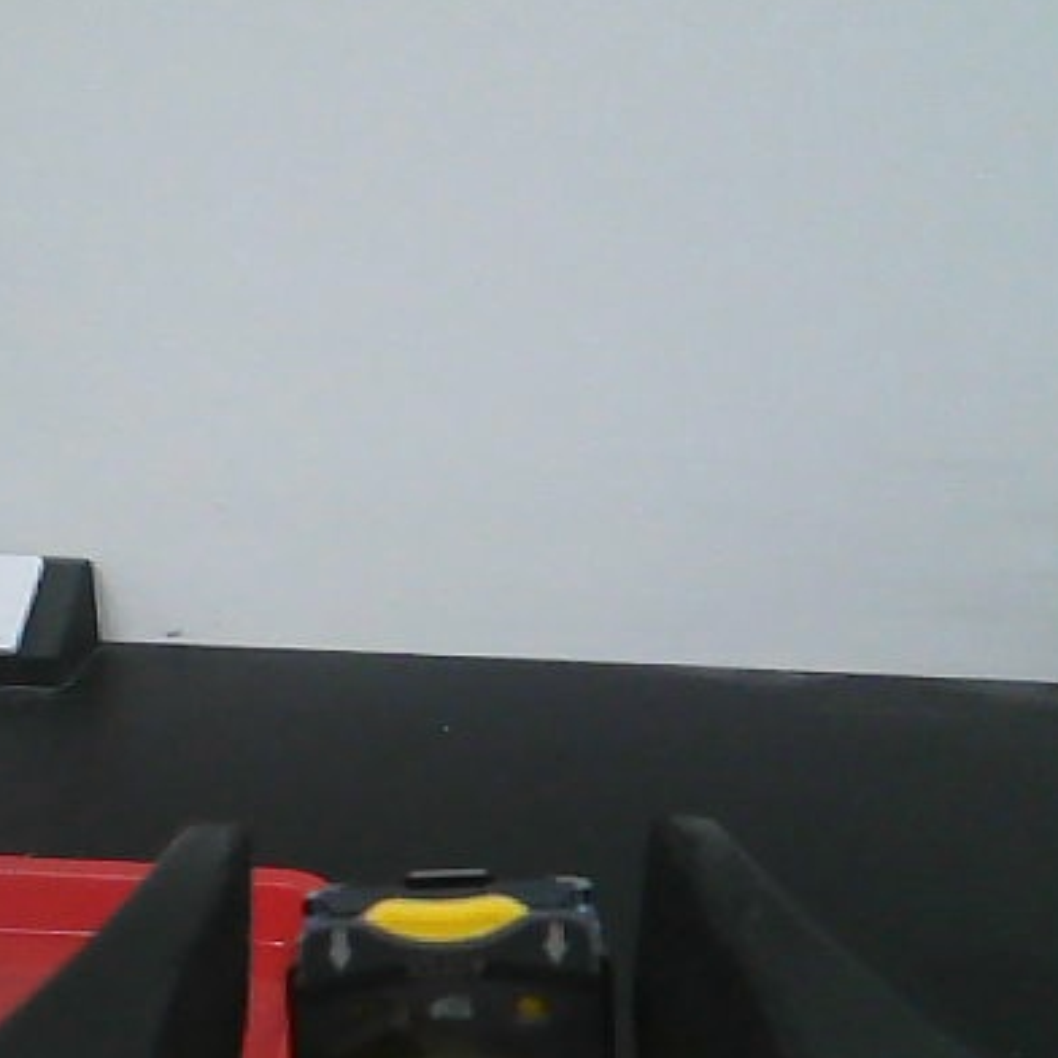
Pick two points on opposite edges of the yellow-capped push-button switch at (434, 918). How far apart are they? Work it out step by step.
True size ≈ 1.3 cm
Edges: (368, 920), (525, 916)
Size in the image = √((525 - 368)² + (920 - 916)²) = 157 px
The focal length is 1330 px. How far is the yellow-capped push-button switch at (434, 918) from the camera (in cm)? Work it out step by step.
Distance from the camera = focal length · true size / size in the image = 1330 · 1.3 / 157 = 11.0 cm
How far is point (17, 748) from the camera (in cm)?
87.3
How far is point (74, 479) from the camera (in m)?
1.005
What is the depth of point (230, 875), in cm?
10.5
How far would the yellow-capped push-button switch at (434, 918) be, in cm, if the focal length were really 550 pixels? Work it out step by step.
Distance from the camera = focal length · true size / size in the image = 550 · 1.3 / 157 = 4.6 cm
